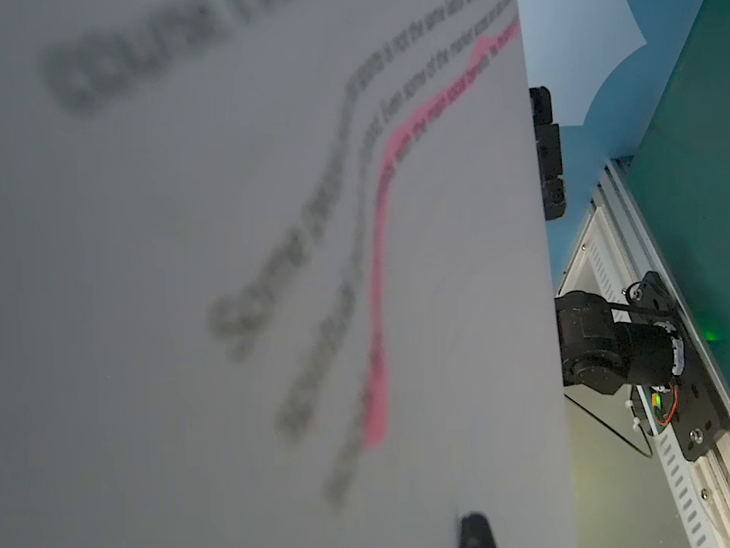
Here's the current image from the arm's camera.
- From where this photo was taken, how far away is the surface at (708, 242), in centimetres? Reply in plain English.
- The z-distance from the camera to the surface at (708, 242) is 49.1 centimetres.
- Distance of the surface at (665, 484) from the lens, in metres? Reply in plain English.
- In camera coordinates, the surface at (665, 484) has a depth of 0.526 metres.
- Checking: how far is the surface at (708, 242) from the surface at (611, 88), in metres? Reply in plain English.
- The real-world distance between the surface at (708, 242) and the surface at (611, 88) is approximately 0.262 metres.
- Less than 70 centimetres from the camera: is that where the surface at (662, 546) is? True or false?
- True.
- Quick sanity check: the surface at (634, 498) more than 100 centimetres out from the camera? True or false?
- False.
